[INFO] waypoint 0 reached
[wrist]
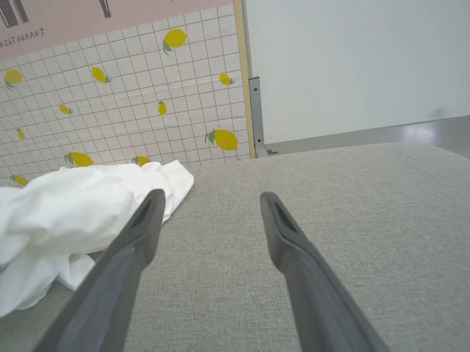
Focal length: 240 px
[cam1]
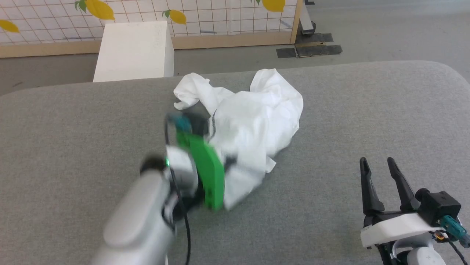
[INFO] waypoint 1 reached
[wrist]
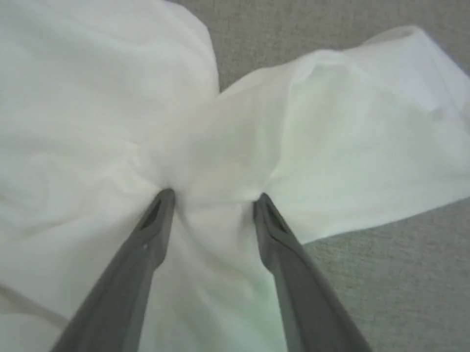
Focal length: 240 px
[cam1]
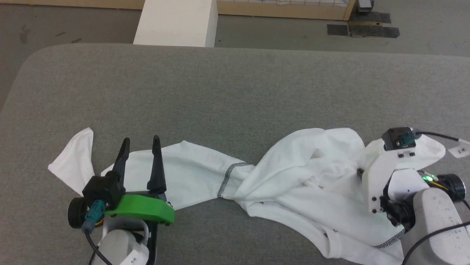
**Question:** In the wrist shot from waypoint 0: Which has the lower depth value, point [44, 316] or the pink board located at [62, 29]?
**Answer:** Point [44, 316].

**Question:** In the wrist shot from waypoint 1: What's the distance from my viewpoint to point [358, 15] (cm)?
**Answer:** 11.1 cm or so.

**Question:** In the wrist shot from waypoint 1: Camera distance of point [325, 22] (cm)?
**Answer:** The camera is 10.8 cm from point [325, 22].

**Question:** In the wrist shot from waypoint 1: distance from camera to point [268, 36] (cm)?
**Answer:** 10.5 cm or so.

